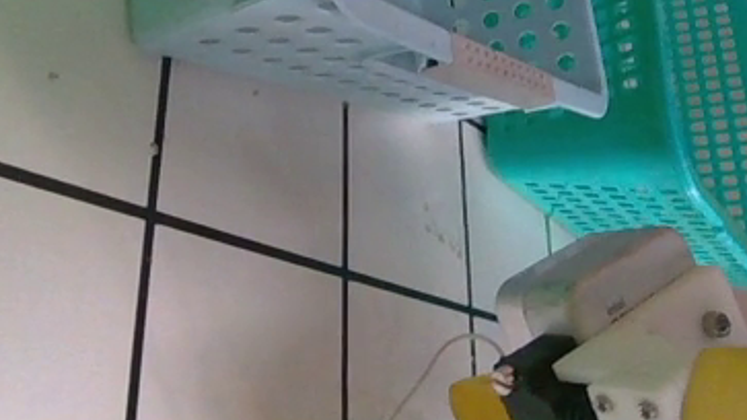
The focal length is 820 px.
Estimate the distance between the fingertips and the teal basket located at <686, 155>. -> I'd put it at 12 in.
